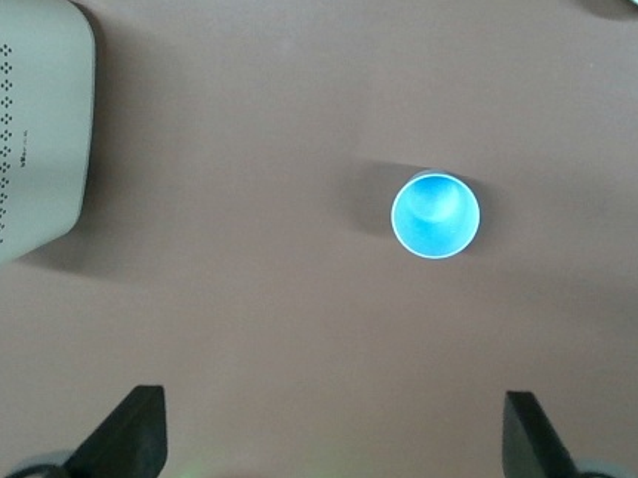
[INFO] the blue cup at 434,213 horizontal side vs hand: Right.
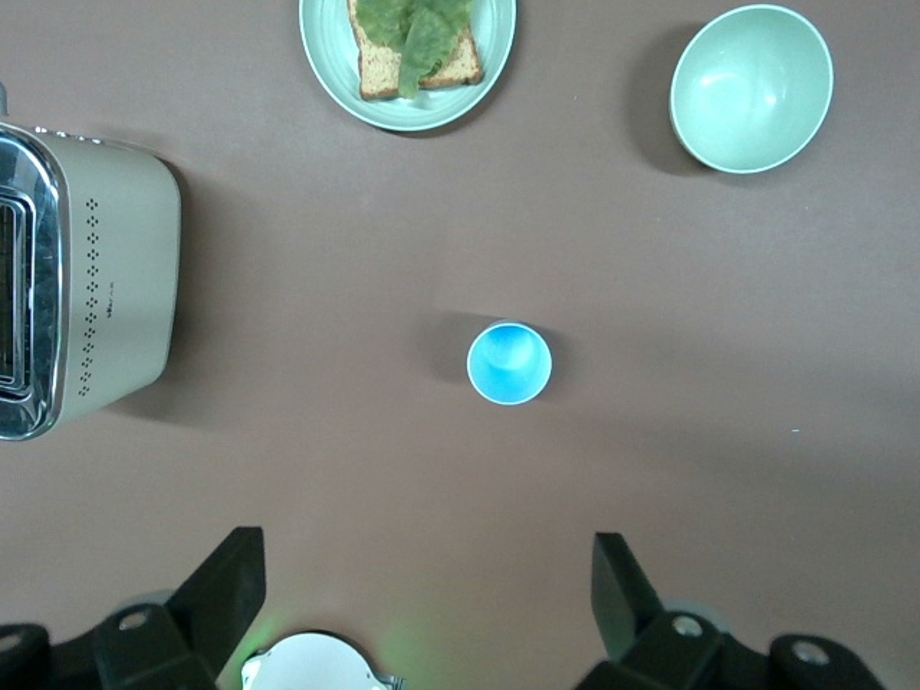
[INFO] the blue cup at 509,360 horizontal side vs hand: Right.
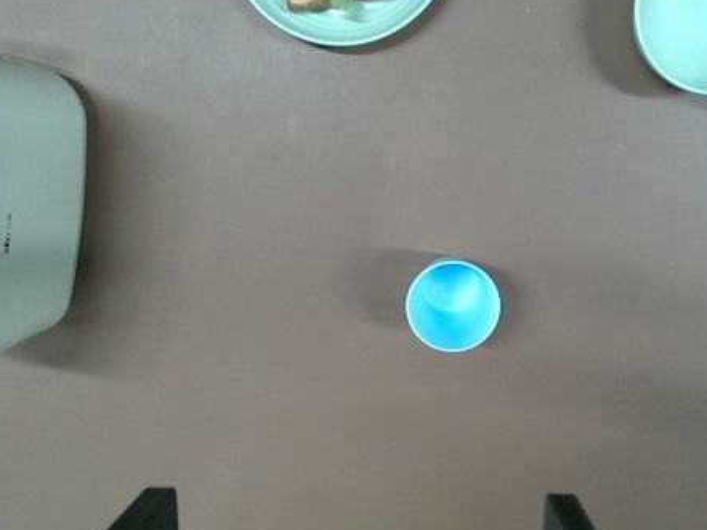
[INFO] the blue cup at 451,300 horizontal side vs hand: Right.
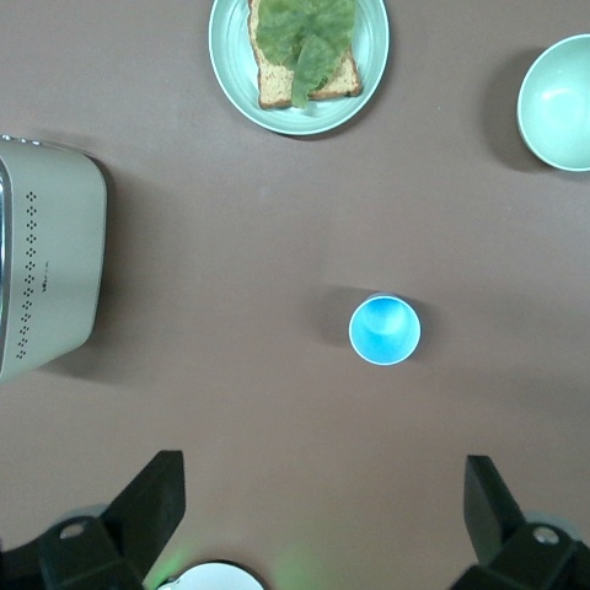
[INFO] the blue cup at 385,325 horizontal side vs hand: Right.
